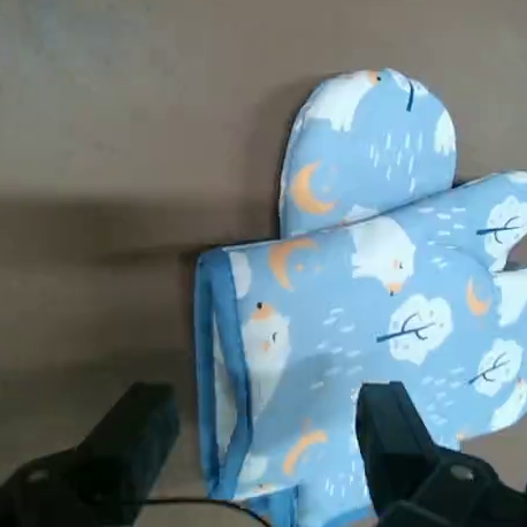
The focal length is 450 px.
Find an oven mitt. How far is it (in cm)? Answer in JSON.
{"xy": [371, 144], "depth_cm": 21.7}
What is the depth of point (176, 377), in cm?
21.9
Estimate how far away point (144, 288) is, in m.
0.203
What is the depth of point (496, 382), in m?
0.280
